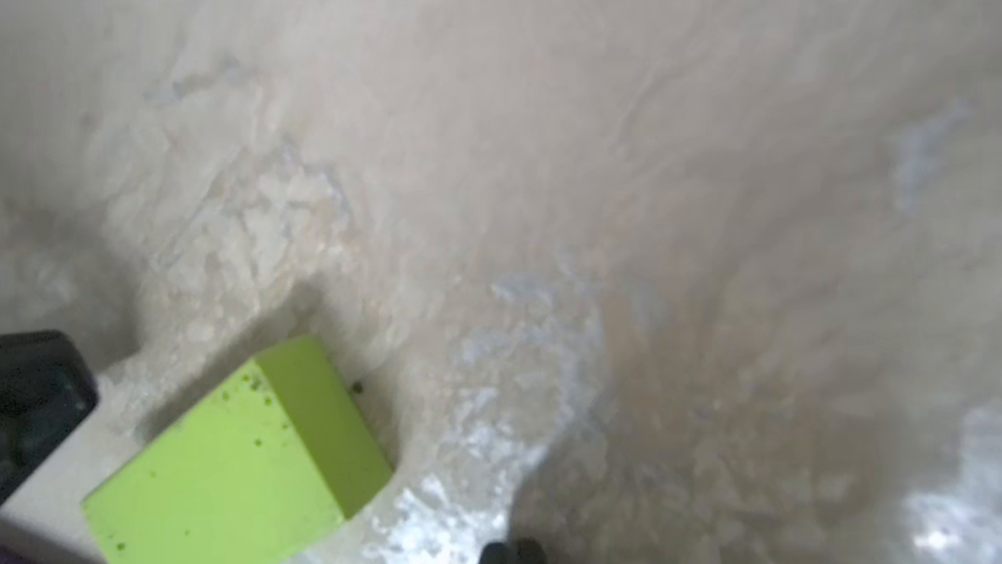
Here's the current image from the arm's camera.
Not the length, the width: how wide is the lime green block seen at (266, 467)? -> 2.9 cm
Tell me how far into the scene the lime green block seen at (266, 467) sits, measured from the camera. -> 9.8 cm
